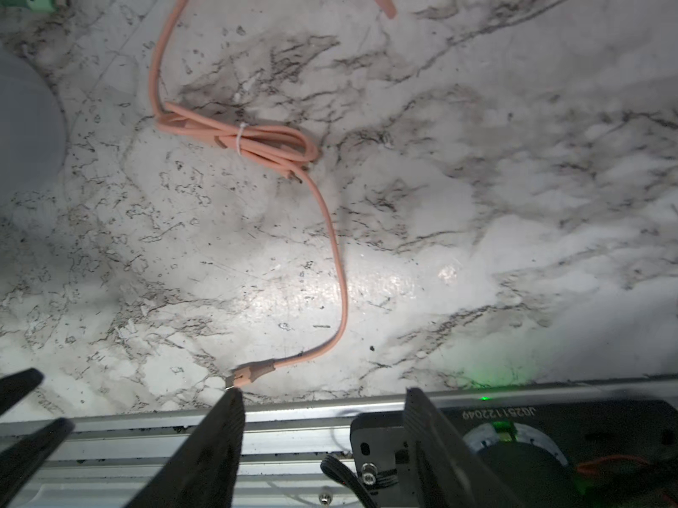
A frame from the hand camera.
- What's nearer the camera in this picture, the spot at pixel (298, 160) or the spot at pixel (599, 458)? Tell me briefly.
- The closer one is the spot at pixel (298, 160).
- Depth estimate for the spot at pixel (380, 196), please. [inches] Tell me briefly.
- It's roughly 6.8 inches from the lens.
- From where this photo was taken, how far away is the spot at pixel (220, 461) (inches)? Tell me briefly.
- Roughly 3.0 inches from the viewpoint.
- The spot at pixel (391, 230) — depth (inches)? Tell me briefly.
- Looks like 7.0 inches.
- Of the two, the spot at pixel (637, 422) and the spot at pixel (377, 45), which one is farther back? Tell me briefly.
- That would be the spot at pixel (637, 422).
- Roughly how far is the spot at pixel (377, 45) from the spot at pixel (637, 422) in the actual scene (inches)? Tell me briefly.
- ~10.3 inches
